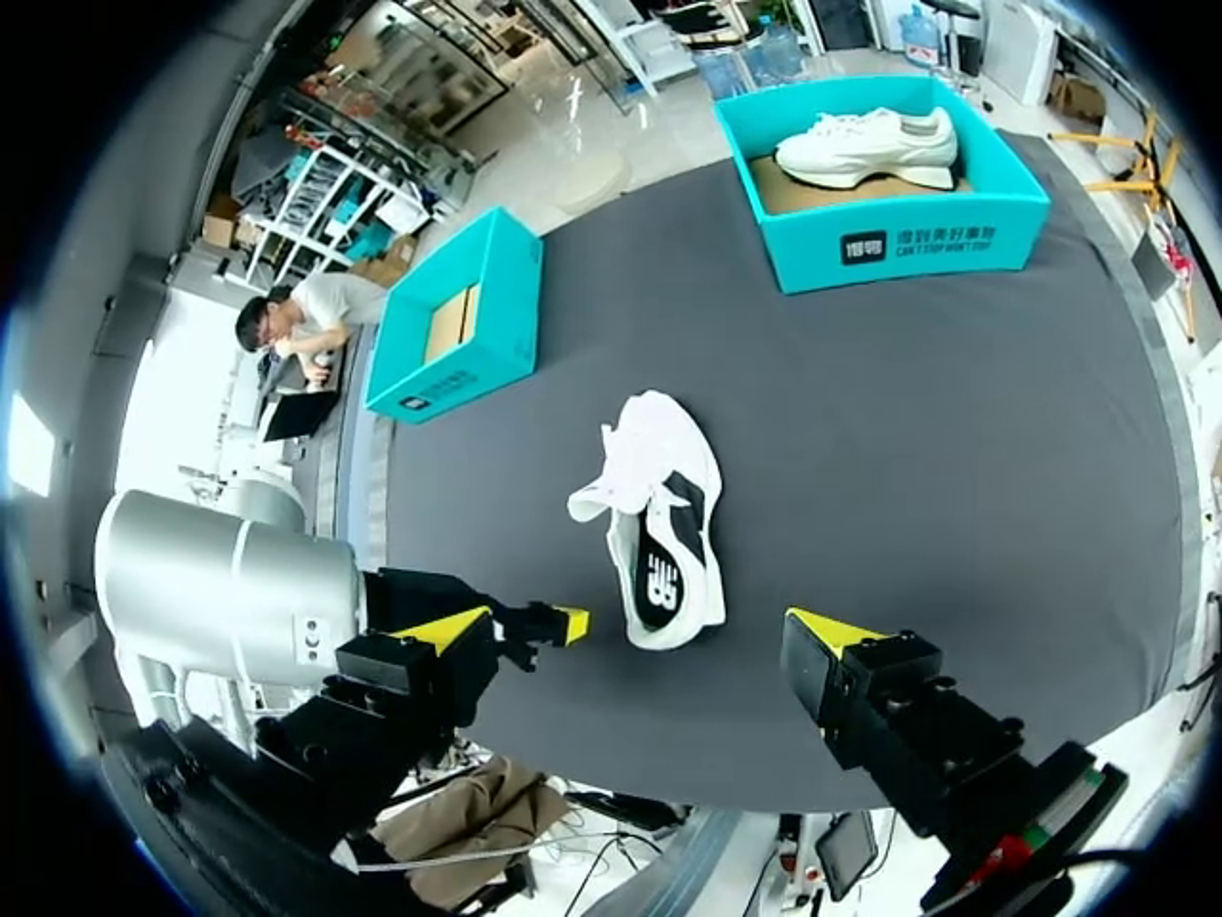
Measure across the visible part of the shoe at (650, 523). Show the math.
True size ~ 13.9 cm
Edge pixels: (608, 544), (721, 491)
Size in the image = sqrt((721 - 608)**2 + (544 - 491)**2) = 125 px
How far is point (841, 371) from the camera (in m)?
0.411
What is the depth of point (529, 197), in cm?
209.6
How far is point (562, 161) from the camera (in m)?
2.047
